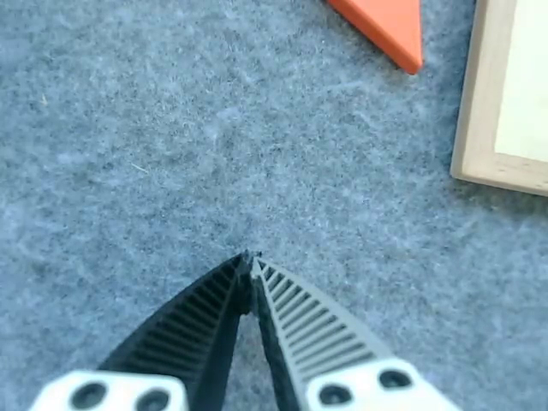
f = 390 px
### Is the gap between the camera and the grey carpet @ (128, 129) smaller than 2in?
no

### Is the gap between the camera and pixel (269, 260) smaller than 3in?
no

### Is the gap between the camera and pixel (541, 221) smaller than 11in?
yes

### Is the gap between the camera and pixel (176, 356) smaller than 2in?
no

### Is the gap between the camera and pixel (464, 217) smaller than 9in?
yes

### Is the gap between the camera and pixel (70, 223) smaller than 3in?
no

